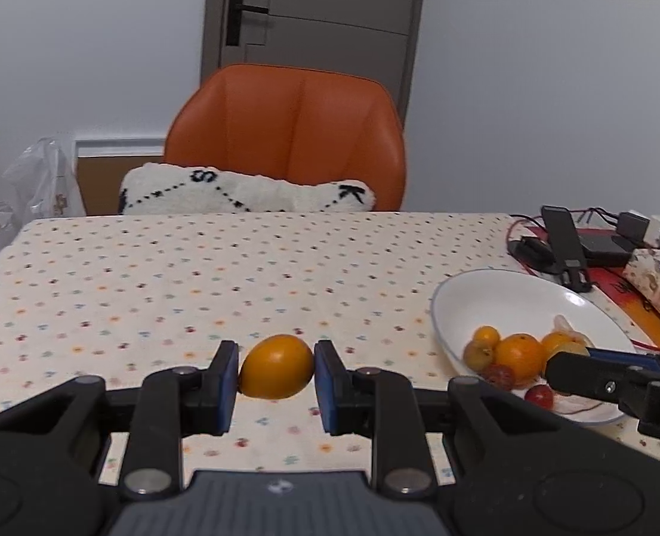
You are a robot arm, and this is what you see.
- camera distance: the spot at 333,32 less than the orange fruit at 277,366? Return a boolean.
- false
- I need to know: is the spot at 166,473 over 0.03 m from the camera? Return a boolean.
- true
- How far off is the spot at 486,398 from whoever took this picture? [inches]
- About 3.7 in.
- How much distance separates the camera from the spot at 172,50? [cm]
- Estimated at 141.9 cm.
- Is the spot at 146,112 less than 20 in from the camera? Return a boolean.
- false
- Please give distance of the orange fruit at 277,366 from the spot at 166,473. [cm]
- Straight line: 8.2 cm.
